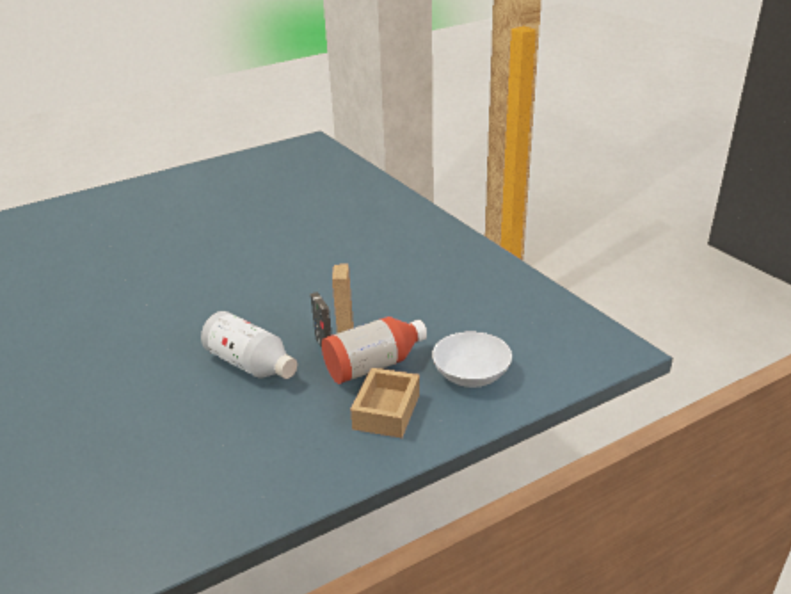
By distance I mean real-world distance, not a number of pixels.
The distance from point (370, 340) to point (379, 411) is 0.122 m.
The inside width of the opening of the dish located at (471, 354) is 0.105 m.
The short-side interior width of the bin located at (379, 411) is 0.050 m.
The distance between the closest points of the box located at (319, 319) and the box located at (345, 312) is 0.009 m.
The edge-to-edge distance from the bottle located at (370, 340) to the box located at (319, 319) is 0.022 m.
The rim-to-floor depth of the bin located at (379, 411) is 0.026 m.
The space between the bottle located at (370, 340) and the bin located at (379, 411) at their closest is 0.010 m.
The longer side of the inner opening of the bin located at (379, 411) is 0.073 m.
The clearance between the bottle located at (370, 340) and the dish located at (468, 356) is 0.023 m.
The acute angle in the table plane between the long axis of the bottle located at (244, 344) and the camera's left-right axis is 39 degrees.
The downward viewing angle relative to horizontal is 32 degrees.
